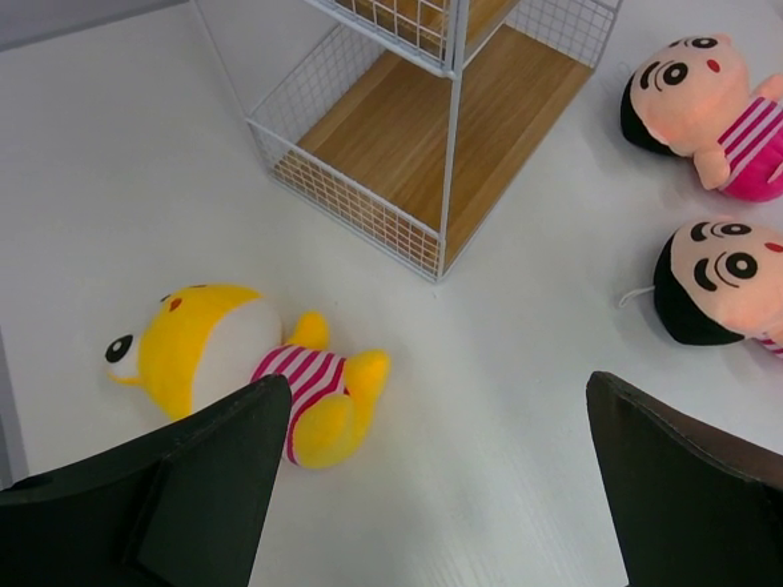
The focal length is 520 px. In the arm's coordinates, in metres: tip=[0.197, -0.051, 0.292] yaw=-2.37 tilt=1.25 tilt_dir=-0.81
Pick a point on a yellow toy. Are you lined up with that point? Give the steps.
Yellow toy: pixel (215, 352)
Spot straight below the gripper: (428, 475)
Gap right in the image ~ -0.146 m
Gap up in the image ~ 0.072 m
Image right, in the arm's axes = (cos(yaw), sin(yaw)) = (cos(-2.37), sin(-2.37)) = (-0.717, -0.697)
Image up, in the arm's axes = (-sin(yaw), cos(yaw)) = (0.697, -0.717)
Move = gap right * image right + gap up * image up = -0.146 * (-0.717, -0.697) + 0.072 * (0.697, -0.717) = (0.155, 0.050) m
Target = tip + move = (0.197, -0.051) + (0.155, 0.050) = (0.352, -0.001) m
Length of the move = sqrt(0.155**2 + 0.050**2) = 0.163 m
Lined up (within 0.02 m)? 0.163 >= 0.02, so no
